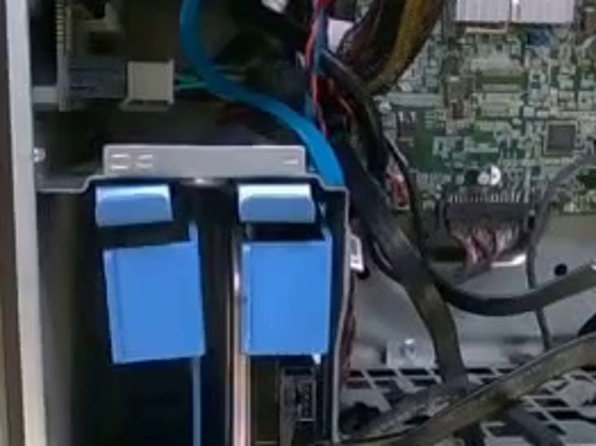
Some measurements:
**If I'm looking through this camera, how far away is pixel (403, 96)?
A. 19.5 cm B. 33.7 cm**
B

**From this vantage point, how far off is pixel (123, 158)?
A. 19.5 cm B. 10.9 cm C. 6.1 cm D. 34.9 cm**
A

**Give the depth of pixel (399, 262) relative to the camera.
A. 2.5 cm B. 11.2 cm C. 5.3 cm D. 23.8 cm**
D

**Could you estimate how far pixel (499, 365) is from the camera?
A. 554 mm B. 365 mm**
B

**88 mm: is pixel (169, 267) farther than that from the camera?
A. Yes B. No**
A

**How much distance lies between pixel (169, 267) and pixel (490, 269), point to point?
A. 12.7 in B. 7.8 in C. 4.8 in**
B

